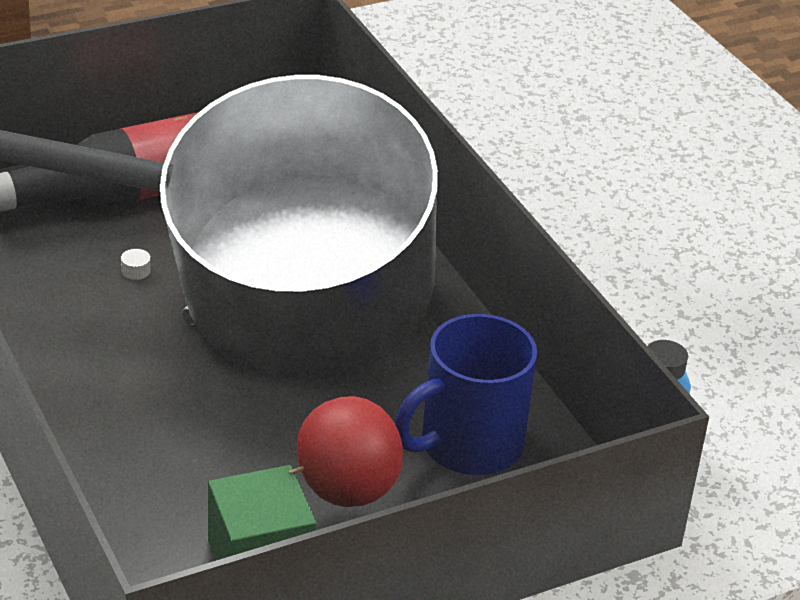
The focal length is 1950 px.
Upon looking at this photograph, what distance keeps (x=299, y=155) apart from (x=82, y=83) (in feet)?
0.710

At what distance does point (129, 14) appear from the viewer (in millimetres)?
3400

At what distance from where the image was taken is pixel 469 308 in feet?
5.012

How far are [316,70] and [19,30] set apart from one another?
1.575 m

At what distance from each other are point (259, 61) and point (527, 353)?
0.453 m

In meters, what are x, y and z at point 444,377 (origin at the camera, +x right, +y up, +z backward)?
(0.031, -0.053, -1.339)

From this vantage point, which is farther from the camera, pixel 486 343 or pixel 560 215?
pixel 560 215

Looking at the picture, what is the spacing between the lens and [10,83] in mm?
1590

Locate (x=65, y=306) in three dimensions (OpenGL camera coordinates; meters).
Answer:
(-0.257, -0.005, -1.499)

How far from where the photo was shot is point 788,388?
4.857 feet

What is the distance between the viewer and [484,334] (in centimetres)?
139.2

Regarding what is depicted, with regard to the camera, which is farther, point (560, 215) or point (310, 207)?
point (560, 215)

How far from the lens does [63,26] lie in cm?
335.5

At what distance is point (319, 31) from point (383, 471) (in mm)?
551

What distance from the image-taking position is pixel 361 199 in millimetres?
1535

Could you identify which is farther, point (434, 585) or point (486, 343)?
point (486, 343)

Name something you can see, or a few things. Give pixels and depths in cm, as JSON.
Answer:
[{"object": "mug", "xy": [471, 407], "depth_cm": 134.2}]

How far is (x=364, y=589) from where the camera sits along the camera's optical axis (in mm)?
1213
